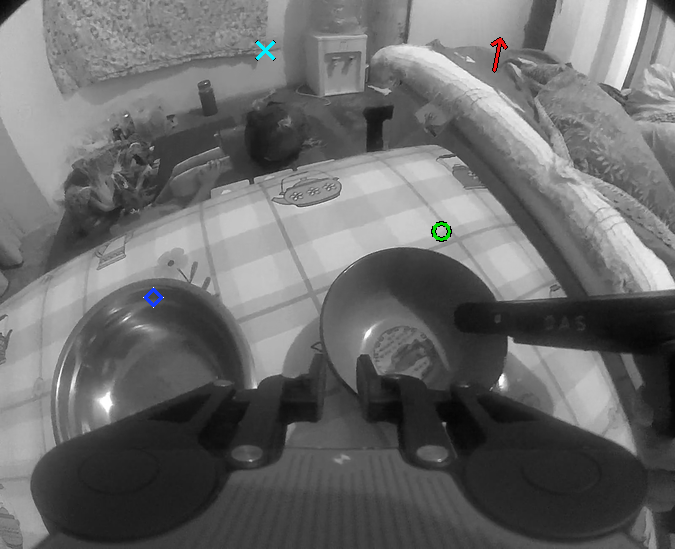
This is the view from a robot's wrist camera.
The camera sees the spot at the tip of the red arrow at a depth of 1.497 meters.
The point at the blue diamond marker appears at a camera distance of 0.204 meters.
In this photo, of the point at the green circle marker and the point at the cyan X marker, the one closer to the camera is the point at the green circle marker.
